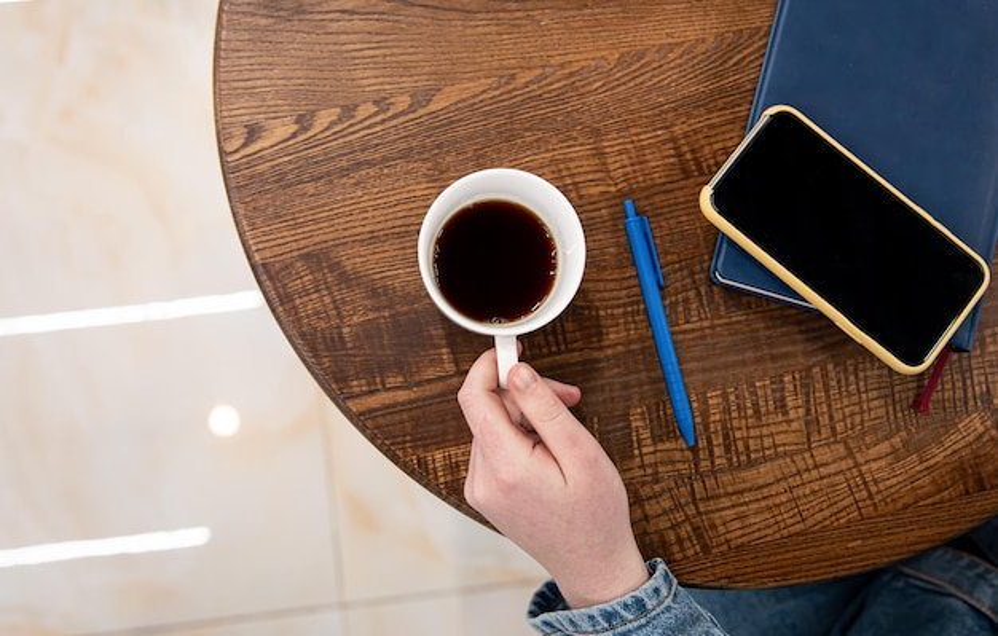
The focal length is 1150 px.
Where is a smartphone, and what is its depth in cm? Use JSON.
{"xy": [844, 239], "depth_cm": 60.4}
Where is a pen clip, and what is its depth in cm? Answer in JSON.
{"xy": [652, 249], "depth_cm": 62.8}
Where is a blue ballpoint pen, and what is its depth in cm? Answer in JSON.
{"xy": [659, 314], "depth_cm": 62.3}
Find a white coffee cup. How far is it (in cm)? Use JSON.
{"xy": [542, 211], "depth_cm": 60.5}
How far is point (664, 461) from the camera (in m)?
0.63
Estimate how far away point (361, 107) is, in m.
0.62
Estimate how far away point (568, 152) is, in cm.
62.9
